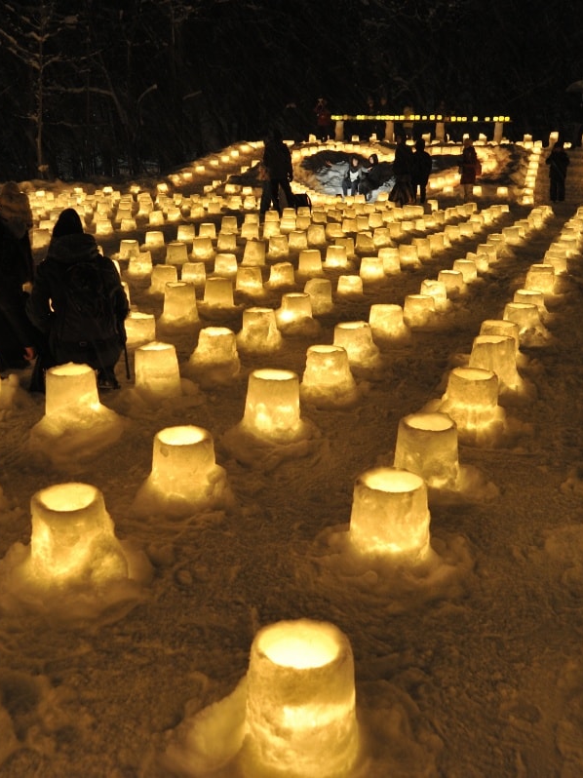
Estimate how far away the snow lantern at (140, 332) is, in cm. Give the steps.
Endpoints: (135, 311), (135, 348)
Real span ~ 30.4 cm
Apparent span = 348 - 311 = 37 px
Focal length ~ 810 px
Distance from the camera = focal length * real span / apparent span = 810 * 30.4 / 37 = 665.5 cm
